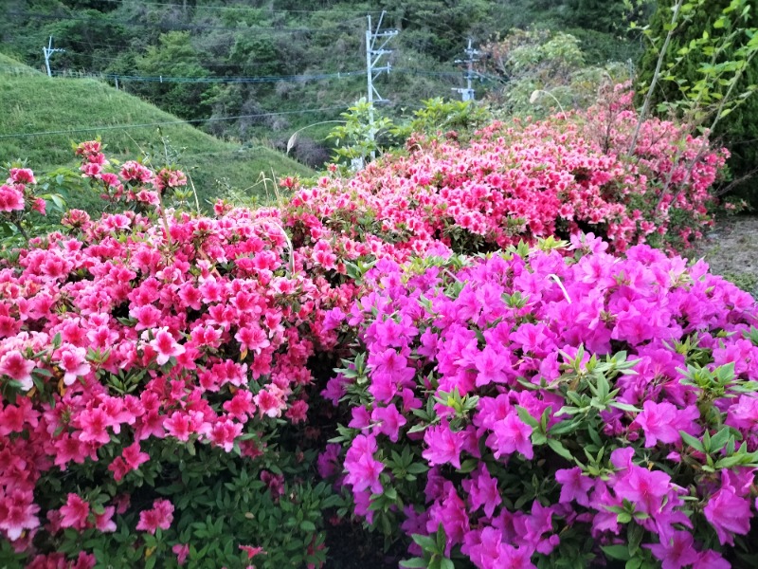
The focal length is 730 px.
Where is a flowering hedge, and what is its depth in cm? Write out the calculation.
Position in the image: (524, 186)
Edge pixels: (289, 212), (721, 163)
Apparent size = √((721 - 289)² + (212 - 163)²) = 435 px
Actual size ≈ 270.0 cm
Depth = focal length · actual size / apparent size = 730 · 270.0 / 435 = 453.1 cm
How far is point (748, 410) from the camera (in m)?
3.564
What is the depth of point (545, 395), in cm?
361.4
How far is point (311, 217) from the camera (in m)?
4.074
